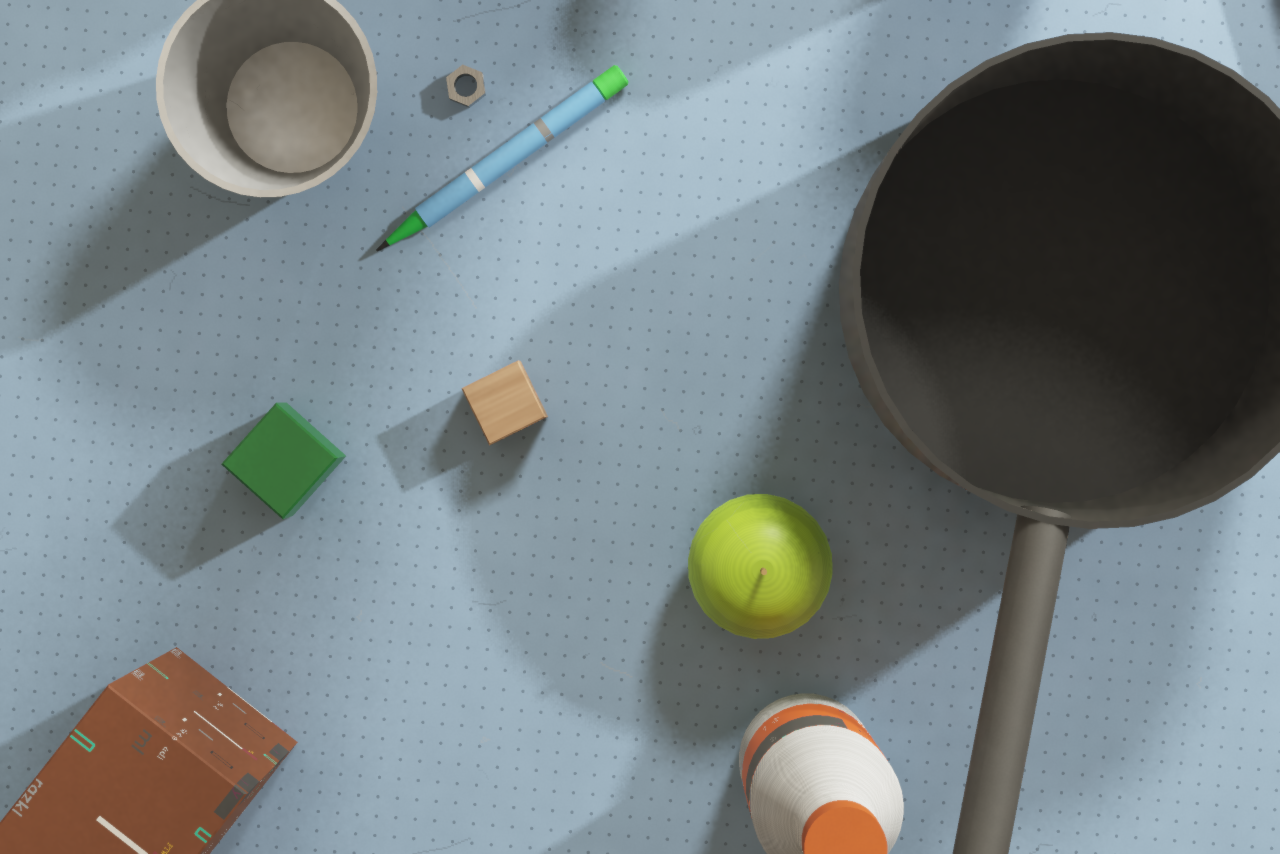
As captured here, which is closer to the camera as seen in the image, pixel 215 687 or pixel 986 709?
pixel 986 709

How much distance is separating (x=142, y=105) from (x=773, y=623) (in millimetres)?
362

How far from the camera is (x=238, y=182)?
1.114 meters

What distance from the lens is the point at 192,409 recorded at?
1191 mm

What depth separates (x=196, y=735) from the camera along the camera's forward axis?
1066mm

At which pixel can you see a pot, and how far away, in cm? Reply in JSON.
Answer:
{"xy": [1071, 319], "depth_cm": 118.6}

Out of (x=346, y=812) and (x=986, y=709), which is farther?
(x=346, y=812)

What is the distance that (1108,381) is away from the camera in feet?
3.893

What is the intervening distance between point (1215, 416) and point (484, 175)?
341mm

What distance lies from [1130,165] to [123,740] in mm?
503

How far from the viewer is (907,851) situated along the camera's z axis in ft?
3.915

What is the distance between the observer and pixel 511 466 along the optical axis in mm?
1191

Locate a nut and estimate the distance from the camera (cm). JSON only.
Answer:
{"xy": [454, 79], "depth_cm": 118.0}

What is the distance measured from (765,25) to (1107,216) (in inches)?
6.85

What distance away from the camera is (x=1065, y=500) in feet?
3.895

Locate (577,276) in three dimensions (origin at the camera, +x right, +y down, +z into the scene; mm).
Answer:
(-28, -67, 1190)

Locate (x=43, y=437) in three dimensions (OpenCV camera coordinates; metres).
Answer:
(-0.266, 0.005, 1.191)

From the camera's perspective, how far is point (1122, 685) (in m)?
1.192
